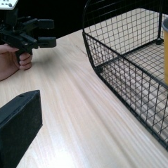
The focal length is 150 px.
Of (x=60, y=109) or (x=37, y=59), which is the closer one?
(x=60, y=109)

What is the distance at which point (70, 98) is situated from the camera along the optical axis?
316mm

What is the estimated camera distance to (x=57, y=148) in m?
0.24

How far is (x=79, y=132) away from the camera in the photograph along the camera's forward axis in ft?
0.82

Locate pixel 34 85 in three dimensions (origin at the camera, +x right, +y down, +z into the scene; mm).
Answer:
(-120, 3, 380)

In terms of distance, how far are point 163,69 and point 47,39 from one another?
0.27 meters

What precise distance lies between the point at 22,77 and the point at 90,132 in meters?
0.26

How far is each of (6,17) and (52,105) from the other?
8.48 inches

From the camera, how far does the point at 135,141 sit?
214mm

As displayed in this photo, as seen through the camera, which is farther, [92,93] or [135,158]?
[92,93]

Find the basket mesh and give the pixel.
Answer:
(117, 81)

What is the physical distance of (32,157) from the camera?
238 mm

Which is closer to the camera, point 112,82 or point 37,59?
point 112,82

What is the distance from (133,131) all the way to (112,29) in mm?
389

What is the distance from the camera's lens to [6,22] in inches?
13.86

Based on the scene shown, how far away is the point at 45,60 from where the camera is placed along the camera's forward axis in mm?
465

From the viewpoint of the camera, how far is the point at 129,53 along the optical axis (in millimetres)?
380

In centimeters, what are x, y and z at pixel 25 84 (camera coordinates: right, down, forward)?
(-14.5, 0.0, 39.4)
